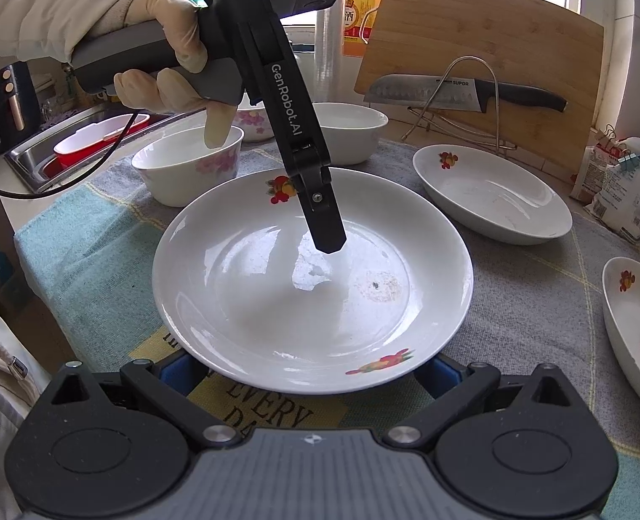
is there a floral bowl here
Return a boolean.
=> True
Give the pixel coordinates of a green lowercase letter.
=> Green lowercase letter not visible.
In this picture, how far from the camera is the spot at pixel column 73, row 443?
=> 4cm.
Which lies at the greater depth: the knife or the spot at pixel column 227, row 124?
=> The knife.
